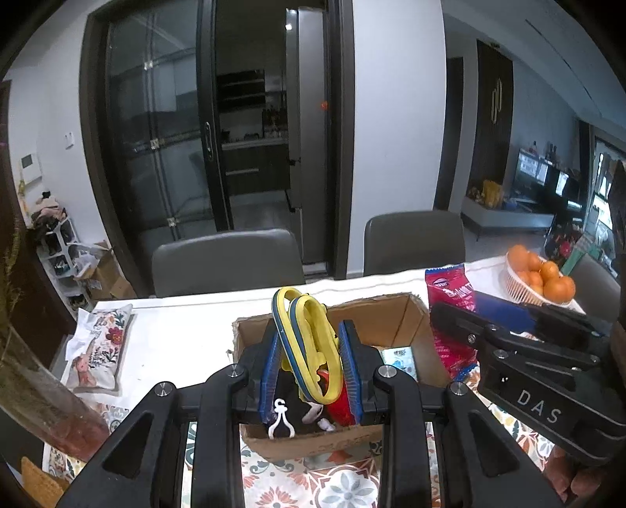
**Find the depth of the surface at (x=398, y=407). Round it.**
approx. 6 cm

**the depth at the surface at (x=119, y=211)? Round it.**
approx. 118 cm

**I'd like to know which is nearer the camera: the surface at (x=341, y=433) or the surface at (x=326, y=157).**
the surface at (x=341, y=433)

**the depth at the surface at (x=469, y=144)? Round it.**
approx. 198 cm

